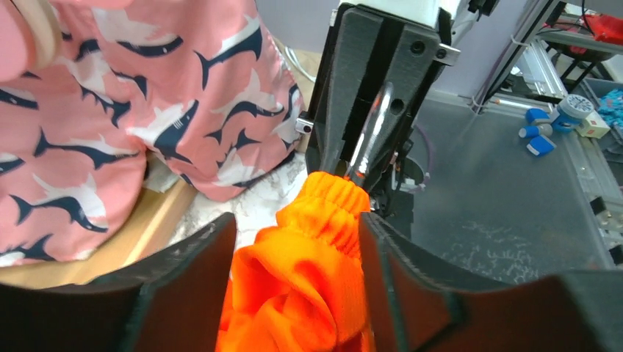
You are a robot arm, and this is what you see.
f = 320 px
1. Tell me the distance from the camera to the point at (76, 78).
40.6 centimeters
2. Please tell me the depth of the point at (395, 92) as seen from the camera.
17.9 centimeters
3. which is deeper the point at (319, 180) or the point at (173, 94)
the point at (173, 94)
4. Along the viewing direction, how far away is the point at (579, 30)?
108.9 centimeters
5. Length of the straight line joining the point at (579, 30) and the point at (322, 236)?
141.5 centimeters
6. closer to camera: the point at (322, 236) or the point at (239, 236)?
the point at (322, 236)
